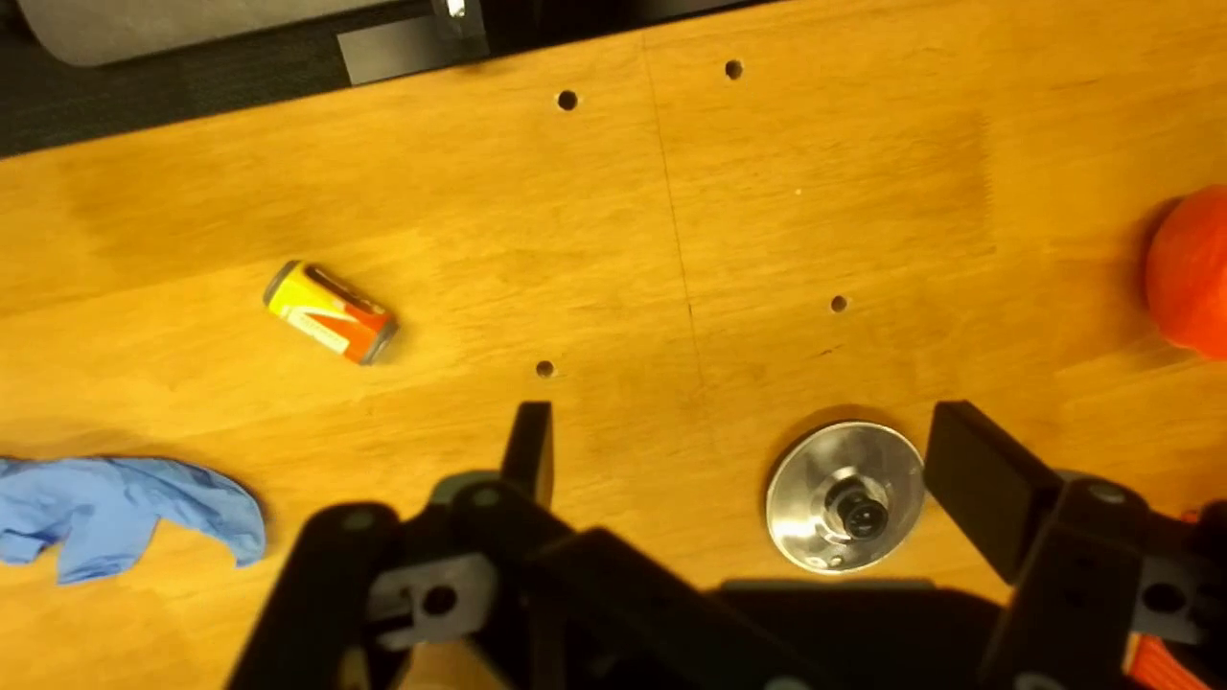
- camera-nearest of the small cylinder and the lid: the small cylinder
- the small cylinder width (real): 1in
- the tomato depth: 14in
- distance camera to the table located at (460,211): 13in
